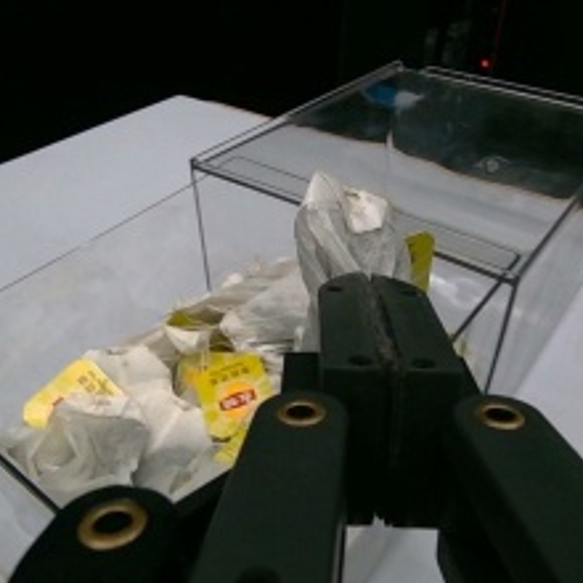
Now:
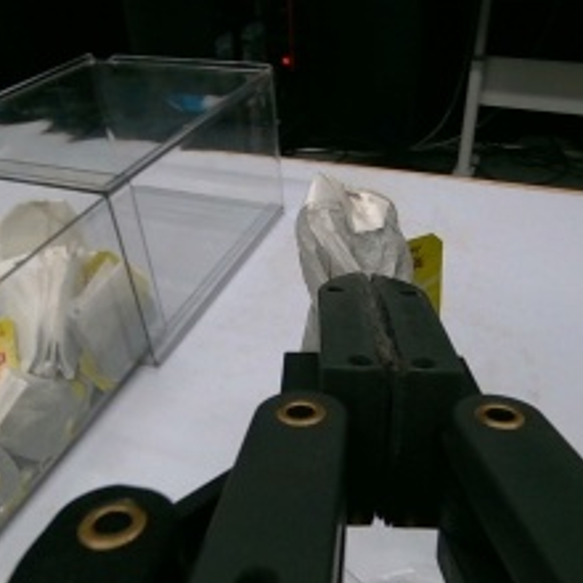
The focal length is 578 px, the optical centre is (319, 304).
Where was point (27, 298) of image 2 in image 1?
hidden
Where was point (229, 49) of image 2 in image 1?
[432, 44]
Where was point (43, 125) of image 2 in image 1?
[345, 138]
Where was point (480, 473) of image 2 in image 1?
on the gripper
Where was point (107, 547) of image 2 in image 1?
on the gripper
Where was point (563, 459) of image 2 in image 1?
on the gripper
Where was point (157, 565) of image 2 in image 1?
on the gripper
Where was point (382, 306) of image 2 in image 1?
on the gripper
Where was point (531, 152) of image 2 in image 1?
out of view
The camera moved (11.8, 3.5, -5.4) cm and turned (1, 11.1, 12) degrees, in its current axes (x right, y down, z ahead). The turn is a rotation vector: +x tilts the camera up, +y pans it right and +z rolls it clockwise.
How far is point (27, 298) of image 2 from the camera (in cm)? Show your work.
Same point in image 1: hidden, so can't triangulate
Depth ≈ 24.0 cm
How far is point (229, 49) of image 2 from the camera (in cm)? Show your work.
Same point in image 1: (432, 44)
Lens distortion: small
Corrected for the turn = (432, 44) rotated by (-1, -11.1, -12) degrees = (265, 53)
Disparity in x = 265 − 229 = 36 px
Pixels from centre = 265 − 319 = -54 px
Depth = (focal length × move right − pixels from centre × move ahead) ÷ disparity = (578 × 11.8 − (-54) × (-5.4)) ÷ 36 = (6820.4 − 291.6) ÷ 36 = 6528.8 ÷ 36 = 181.4 cm
